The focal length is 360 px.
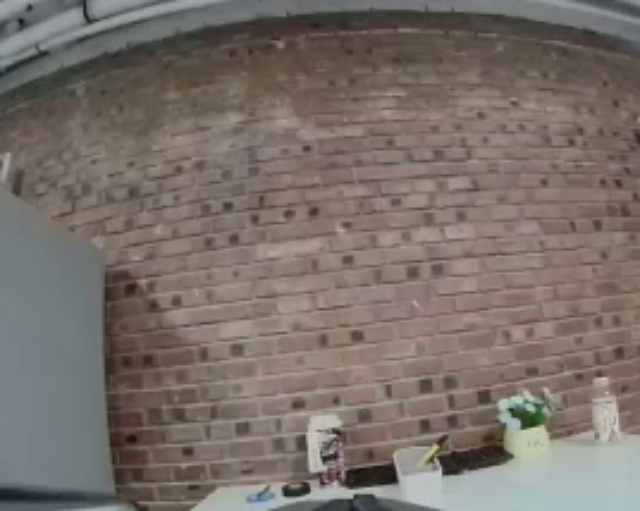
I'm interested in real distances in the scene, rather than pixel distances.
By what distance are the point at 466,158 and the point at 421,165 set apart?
0.168m

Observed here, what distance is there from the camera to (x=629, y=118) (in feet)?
4.088

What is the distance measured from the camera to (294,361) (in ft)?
3.309

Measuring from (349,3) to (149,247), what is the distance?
130.9cm

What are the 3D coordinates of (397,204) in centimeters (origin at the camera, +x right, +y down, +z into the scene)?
(24.6, -16.8, 114.8)

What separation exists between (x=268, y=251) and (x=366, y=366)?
0.458 meters

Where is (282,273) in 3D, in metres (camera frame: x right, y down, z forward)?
(-0.113, 0.053, 1.095)

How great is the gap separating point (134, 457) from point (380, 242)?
1014mm

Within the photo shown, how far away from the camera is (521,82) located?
4.275ft

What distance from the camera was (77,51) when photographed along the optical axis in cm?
147.9

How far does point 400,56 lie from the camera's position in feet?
4.451

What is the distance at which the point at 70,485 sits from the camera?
713 mm

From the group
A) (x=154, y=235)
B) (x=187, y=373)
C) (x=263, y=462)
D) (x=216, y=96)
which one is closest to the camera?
(x=263, y=462)

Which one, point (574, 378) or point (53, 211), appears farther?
point (53, 211)

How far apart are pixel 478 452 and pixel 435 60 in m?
1.409

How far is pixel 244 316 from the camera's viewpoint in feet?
3.477

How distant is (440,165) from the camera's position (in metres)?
1.186

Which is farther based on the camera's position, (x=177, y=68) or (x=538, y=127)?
(x=177, y=68)

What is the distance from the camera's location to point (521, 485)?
58.3 cm

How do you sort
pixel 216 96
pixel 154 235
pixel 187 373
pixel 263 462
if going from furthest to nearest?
pixel 216 96 → pixel 154 235 → pixel 187 373 → pixel 263 462

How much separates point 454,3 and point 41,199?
1.904 m

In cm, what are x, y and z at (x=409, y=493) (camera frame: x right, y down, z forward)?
(18.1, 48.7, 62.6)

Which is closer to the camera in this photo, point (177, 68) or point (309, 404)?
point (309, 404)
